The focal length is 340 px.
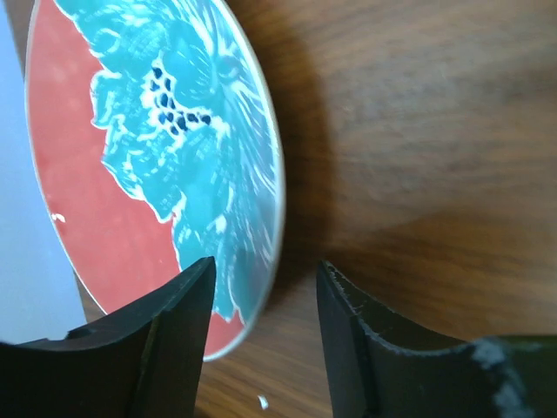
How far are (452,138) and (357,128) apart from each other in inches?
1.30

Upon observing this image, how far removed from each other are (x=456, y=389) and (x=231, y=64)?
0.396 ft

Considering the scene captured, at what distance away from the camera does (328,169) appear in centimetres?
13.8

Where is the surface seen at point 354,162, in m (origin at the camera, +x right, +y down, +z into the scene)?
(0.027, -0.019, 0.131)

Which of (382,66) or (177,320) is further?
(382,66)

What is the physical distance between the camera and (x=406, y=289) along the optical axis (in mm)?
131

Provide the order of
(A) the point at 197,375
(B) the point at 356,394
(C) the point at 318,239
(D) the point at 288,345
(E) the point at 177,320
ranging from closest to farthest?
(B) the point at 356,394, (E) the point at 177,320, (A) the point at 197,375, (C) the point at 318,239, (D) the point at 288,345

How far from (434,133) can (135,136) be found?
15.6 centimetres

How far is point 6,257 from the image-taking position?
30.1 cm

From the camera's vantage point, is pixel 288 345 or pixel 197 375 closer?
pixel 197 375

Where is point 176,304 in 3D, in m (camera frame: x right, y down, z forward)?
(-0.030, 0.026, 0.094)

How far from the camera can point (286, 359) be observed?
0.585ft

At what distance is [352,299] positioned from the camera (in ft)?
0.319

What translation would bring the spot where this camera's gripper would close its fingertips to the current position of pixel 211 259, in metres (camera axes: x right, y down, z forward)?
(-0.024, -0.004, 0.000)

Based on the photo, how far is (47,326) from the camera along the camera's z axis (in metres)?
0.323

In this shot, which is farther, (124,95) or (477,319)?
(124,95)

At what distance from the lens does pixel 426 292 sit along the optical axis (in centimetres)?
12.6

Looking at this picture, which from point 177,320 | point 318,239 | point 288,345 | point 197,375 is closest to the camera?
point 177,320

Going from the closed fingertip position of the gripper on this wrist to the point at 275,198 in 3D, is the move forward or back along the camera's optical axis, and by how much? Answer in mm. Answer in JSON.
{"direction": "back", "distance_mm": 26}

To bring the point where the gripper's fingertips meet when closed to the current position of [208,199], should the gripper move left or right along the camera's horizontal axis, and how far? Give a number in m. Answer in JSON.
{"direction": "left", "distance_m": 0.029}

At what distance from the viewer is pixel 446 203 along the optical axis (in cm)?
11.5

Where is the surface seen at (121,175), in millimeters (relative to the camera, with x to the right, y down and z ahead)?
(-101, -23, 209)

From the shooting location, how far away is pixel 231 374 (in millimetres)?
209

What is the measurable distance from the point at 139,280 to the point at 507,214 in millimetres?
201

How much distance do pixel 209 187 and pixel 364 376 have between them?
119 millimetres

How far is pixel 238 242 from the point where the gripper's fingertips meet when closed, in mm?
17
